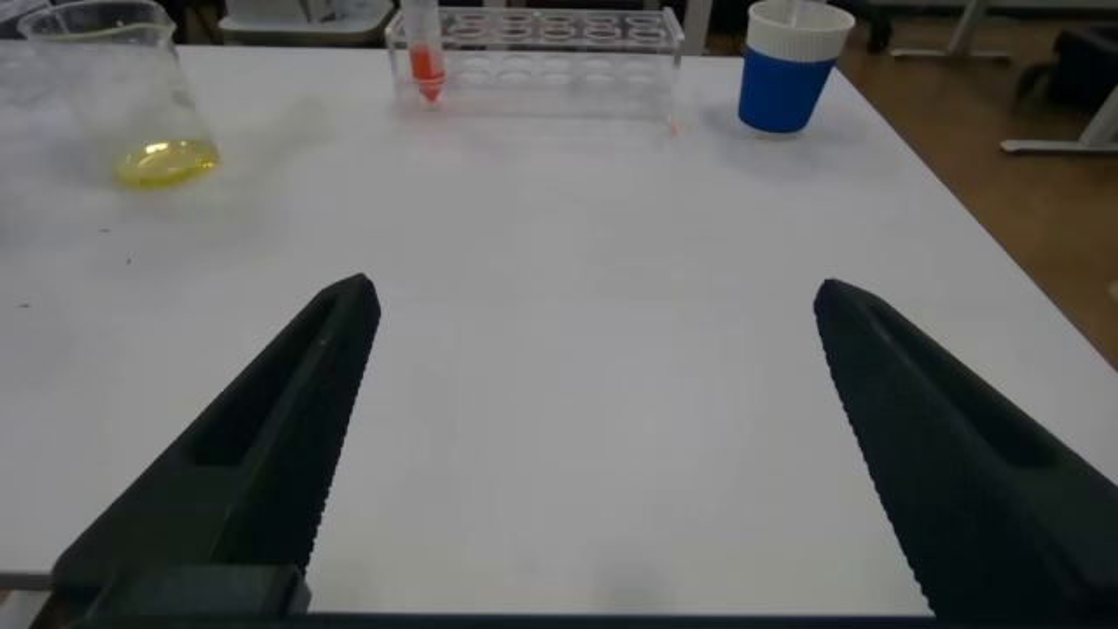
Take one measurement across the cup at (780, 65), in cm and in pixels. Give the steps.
True size ~ 6.4 cm
Opposite edges: (745, 62), (829, 71)
Size in pixels = sqrt((829 - 745)**2 + (71 - 62)**2) = 84 px
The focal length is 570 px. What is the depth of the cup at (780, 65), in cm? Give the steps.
Depth = focal length * true size / size in pixels = 570 * 6.4 / 84 = 43.4 cm
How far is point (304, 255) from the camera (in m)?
0.36
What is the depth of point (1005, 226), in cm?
167.7
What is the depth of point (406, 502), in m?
0.24
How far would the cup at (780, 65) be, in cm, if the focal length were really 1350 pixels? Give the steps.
Depth = focal length * true size / size in pixels = 1350 * 6.4 / 84 = 102.9 cm
